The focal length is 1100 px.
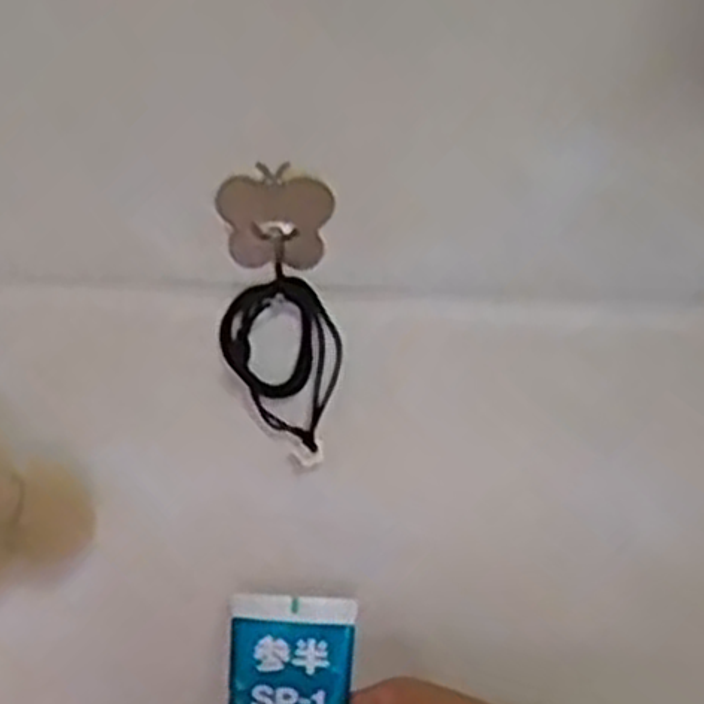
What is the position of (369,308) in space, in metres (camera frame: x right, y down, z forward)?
(0.006, -0.017, 0.445)

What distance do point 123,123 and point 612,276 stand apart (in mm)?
195

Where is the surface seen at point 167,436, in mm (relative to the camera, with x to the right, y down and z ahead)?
(-83, 38, 489)

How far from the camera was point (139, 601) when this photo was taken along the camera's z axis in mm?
544

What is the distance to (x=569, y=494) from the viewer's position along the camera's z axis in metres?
0.492

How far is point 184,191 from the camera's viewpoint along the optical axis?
42.9cm

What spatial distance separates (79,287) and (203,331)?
5.5 centimetres

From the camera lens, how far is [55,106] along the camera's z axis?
419 millimetres

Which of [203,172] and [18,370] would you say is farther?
[18,370]

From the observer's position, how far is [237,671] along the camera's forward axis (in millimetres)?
495

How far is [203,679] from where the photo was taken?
56.6cm

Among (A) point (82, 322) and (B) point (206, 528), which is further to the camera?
(B) point (206, 528)

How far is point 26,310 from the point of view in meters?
0.463

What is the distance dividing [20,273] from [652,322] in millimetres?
256

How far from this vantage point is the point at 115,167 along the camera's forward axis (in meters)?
0.428

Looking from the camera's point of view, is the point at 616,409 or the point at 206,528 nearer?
the point at 616,409

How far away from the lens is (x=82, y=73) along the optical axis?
0.412m

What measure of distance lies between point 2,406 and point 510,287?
23.0 centimetres

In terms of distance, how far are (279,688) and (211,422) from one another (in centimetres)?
12.5

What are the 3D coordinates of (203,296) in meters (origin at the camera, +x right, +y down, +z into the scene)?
(-0.062, -0.023, 0.452)
